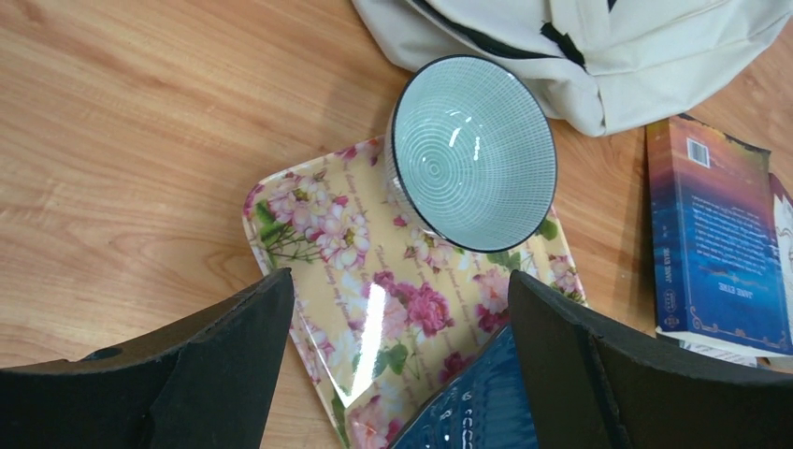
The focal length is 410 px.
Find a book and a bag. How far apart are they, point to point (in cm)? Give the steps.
Book: pixel (719, 290), depth: about 34.1 cm
Bag: pixel (620, 61), depth: about 34.3 cm
Offset in the image plane: about 21.3 cm
Depth offset = 34.3 - 34.1 = 0.2 cm
Total distance = sqrt(offset in the image plane^2 + depth offset^2) = sqrt(21.3^2 + 0.2^2) = 21.3 cm
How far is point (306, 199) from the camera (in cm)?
24.0
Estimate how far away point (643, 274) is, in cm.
38.1
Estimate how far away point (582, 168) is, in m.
0.350
